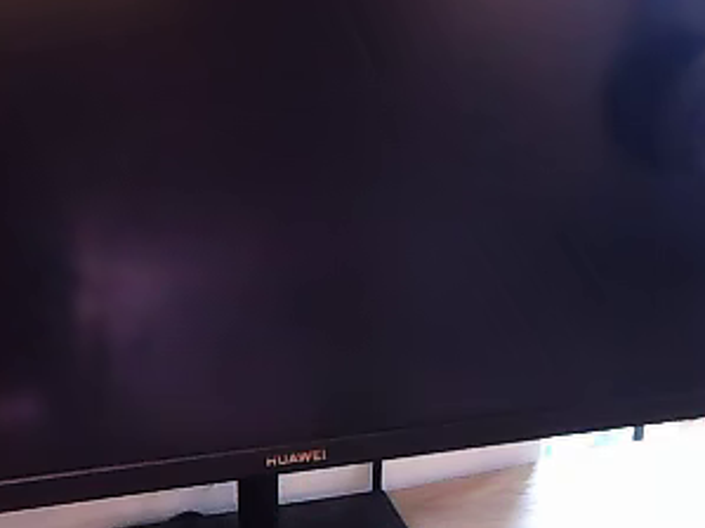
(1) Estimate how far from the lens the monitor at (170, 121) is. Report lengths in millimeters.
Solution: About 442 mm from the camera.
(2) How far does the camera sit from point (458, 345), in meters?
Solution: The depth is 0.510 m.
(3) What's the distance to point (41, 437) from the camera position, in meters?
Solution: The depth is 0.461 m.
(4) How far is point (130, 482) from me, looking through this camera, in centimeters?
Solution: Approximately 47.8 cm.
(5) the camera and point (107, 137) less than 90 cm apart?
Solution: Yes.
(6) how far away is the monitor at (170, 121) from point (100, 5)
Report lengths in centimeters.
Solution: Roughly 5.2 cm.
